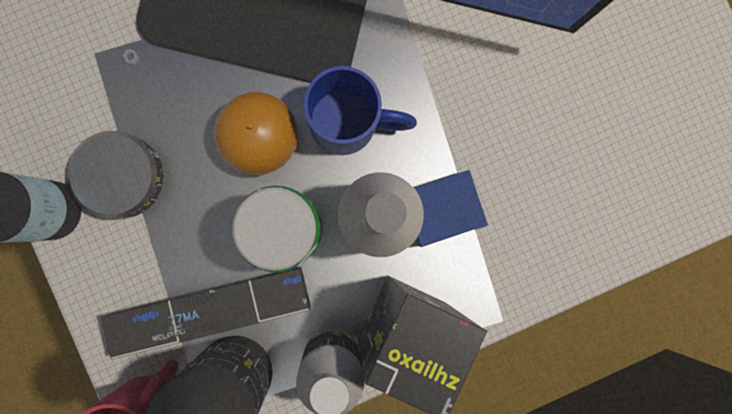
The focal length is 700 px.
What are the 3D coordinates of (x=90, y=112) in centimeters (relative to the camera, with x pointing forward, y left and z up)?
(70.3, 27.8, 9.5)

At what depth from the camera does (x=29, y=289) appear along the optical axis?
4.235ft

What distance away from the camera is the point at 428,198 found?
26.68 inches

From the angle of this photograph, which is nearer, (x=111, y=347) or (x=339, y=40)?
(x=111, y=347)

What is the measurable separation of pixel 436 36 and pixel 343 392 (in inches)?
14.85

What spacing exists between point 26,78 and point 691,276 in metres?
1.190

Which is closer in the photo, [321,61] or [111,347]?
[111,347]

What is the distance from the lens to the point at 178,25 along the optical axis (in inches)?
27.40

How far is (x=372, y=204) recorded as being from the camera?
1.644 feet

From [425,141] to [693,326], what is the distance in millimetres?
895

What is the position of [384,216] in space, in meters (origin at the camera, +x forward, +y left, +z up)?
(0.501, -0.013, -0.007)

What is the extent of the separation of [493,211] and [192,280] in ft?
1.028

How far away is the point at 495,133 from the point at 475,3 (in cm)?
15.6

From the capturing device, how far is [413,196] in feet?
1.819

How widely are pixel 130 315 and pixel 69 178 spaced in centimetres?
14.3

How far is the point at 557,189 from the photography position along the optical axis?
719mm

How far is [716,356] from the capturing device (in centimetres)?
133.7

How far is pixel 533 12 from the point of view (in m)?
0.594

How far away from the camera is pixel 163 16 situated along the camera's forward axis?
0.696m

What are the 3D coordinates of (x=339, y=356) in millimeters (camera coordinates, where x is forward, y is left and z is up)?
(581, 22, -125)

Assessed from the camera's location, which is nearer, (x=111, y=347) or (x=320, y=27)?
(x=111, y=347)
